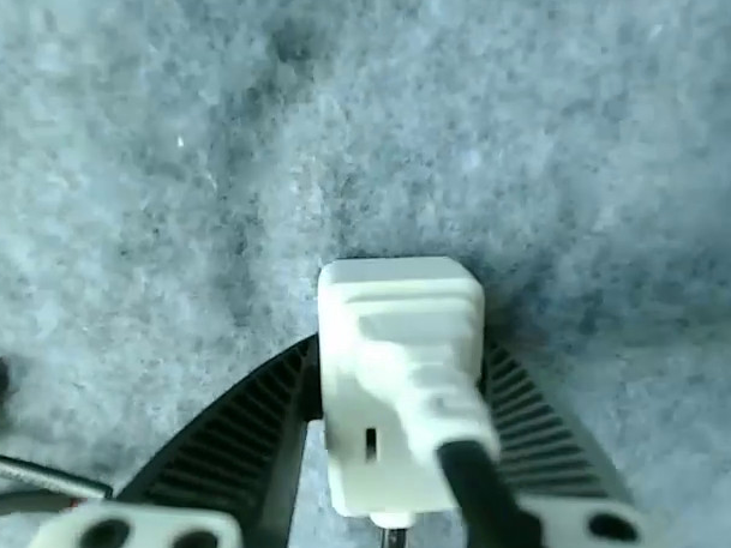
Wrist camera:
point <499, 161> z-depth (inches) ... 4
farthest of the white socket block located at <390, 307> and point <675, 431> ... point <675, 431>
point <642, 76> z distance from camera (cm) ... 10
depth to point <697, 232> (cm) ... 11
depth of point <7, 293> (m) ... 0.12
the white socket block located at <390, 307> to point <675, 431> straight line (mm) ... 79
